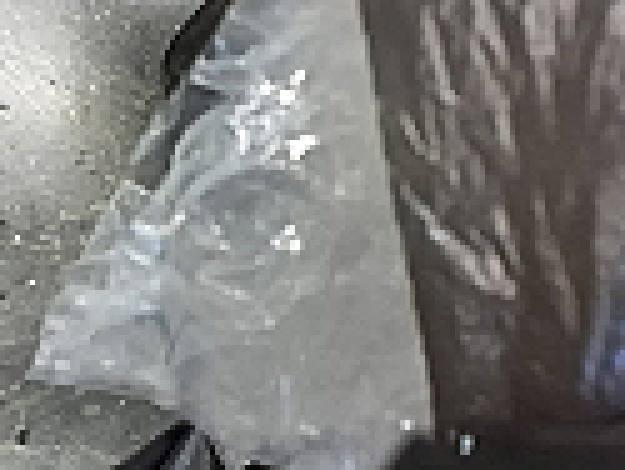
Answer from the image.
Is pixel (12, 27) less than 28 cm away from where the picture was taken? yep
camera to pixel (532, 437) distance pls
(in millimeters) 129 mm
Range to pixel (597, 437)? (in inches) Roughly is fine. 5 in
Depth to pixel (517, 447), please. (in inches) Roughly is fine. 5 in
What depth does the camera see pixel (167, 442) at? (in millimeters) 91 mm
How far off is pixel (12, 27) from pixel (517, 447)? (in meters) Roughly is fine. 0.22 m
